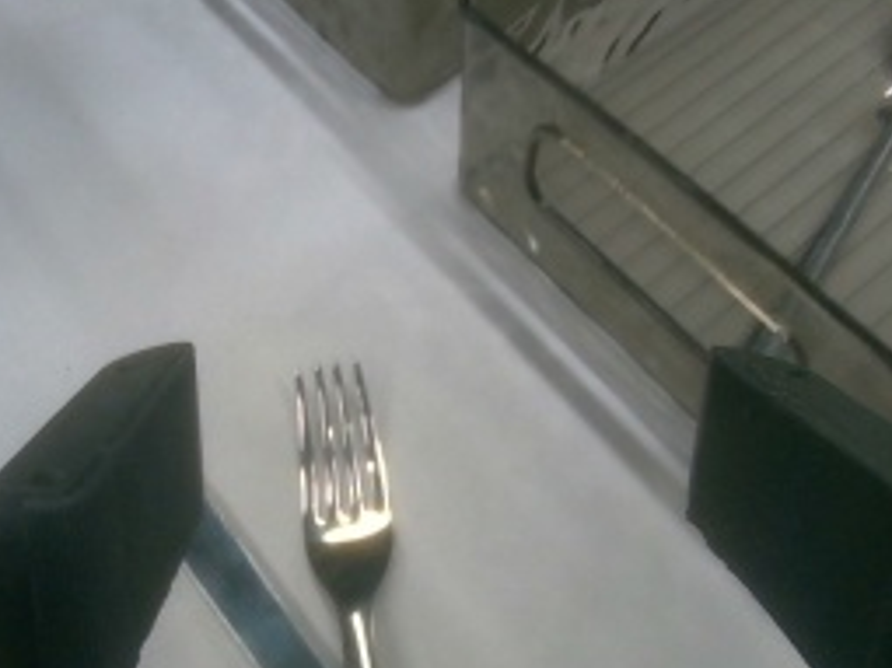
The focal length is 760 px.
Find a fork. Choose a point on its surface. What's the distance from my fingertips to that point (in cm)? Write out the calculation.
Where the fingertips would meet: at (436, 397), depth ≈ 11.2 cm
Fork: at (344, 473), depth ≈ 21.5 cm
Ahead = object depth - fingertip depth = 21.5 - 11.2 = 10.3 cm
Right of the fingertips ≈ -1.8 cm
Down from the fingertips ≈ 2.9 cm
Distance = √(ahead² + right² + down²) = √(10.3² + (-1.8)² + 2.9²) = 10.9 cm
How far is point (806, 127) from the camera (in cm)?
25.4
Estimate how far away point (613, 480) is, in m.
0.210
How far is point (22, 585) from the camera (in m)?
0.065
